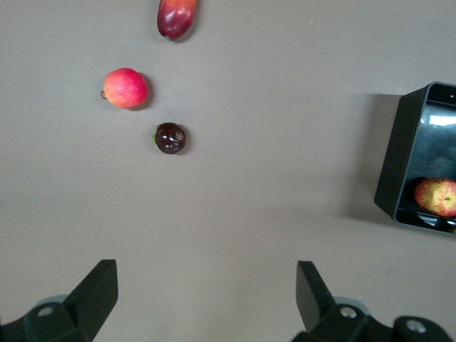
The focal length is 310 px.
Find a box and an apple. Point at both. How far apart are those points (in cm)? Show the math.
Box: pixel (400, 159), depth ~ 53.2 cm
Apple: pixel (441, 196), depth ~ 53.6 cm
Gap in the image plane ~ 10.0 cm
Depth gap = 53.6 - 53.2 = 0.4 cm
Straight-line distance = sqrt(gap in the image plane**2 + depth gap**2) = sqrt(10.0**2 + 0.4**2) = 10.0 cm
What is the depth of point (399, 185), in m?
0.515
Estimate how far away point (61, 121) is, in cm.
62.8
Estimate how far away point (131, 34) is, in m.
0.602
